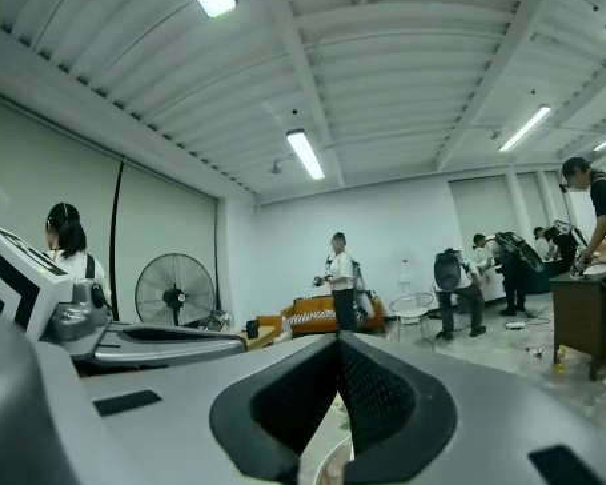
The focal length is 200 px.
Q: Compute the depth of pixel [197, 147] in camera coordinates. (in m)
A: around 2.385 meters
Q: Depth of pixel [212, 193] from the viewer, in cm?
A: around 313.2 centimeters
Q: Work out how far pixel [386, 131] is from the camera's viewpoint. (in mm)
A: around 2295 millimeters
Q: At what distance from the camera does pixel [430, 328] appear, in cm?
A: around 241.1 centimeters
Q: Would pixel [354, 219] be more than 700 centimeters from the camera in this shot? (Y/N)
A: N
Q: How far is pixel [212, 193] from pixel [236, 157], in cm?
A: around 76.3 centimeters
